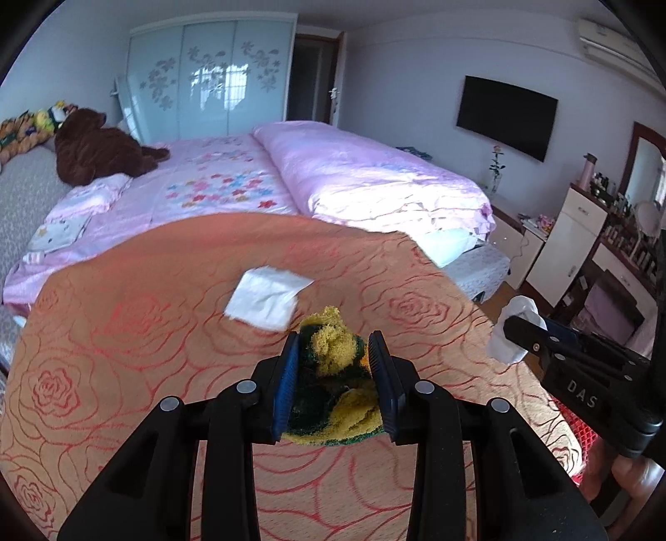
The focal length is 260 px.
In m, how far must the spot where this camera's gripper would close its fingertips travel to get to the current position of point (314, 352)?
0.029

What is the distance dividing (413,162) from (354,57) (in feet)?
11.408

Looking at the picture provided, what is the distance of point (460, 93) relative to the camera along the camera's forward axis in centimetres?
170.1

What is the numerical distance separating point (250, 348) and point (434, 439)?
18.8 centimetres

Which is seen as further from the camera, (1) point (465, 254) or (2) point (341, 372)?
(1) point (465, 254)

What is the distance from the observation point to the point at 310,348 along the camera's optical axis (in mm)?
105

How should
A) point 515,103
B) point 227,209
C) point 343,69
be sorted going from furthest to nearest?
point 343,69
point 515,103
point 227,209

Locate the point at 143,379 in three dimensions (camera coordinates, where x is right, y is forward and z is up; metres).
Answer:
(-0.160, 0.160, -0.087)

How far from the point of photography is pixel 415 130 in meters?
2.405

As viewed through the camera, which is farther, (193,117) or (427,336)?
(193,117)

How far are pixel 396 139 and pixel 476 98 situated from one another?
4.222ft

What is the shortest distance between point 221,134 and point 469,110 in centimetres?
299.5

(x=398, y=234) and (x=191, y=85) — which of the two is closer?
(x=398, y=234)

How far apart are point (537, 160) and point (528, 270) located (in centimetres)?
86.1

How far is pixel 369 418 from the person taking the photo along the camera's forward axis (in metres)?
0.096

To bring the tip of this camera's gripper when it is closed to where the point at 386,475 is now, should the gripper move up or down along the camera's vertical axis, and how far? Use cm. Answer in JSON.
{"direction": "down", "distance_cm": 10.6}

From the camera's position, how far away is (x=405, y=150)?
2.266 meters

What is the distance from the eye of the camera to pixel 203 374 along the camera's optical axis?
181 millimetres

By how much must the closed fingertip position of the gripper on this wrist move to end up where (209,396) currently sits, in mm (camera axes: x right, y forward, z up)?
(-95, 37, -58)

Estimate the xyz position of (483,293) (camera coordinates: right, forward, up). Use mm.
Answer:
(748, 1123, -82)

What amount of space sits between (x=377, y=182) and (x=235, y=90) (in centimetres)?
316.5

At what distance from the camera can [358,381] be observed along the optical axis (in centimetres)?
10.0

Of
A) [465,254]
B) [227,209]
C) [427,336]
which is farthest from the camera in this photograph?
[465,254]

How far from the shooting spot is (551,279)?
3.738 feet

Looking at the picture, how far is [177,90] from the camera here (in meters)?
2.170

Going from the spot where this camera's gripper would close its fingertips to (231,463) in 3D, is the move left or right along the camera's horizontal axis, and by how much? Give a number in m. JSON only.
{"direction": "left", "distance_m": 0.023}

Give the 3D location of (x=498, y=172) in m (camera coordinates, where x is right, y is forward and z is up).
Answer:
(1.236, 1.505, 0.779)
